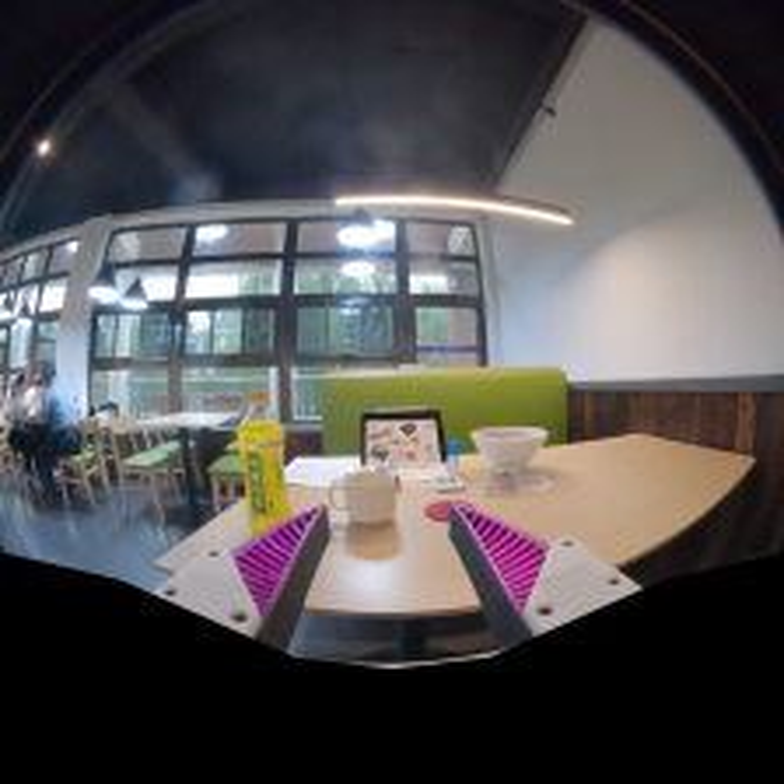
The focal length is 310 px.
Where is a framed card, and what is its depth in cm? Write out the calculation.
Location: (404, 442)
Edge pixels: (362, 439), (442, 439)
Size in pixels = 442 - 362 = 80 px
Real size ~ 24.4 cm
Depth = focal length * real size / size in pixels = 310 * 24.4 / 80 = 94.5 cm
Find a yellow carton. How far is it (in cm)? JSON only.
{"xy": [264, 470], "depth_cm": 38.8}
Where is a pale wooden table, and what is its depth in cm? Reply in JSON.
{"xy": [386, 579], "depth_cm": 30.5}
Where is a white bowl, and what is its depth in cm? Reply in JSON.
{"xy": [512, 449], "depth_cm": 65.9}
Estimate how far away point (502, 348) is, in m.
3.26
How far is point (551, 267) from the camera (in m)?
2.06
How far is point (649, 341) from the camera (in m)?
1.12
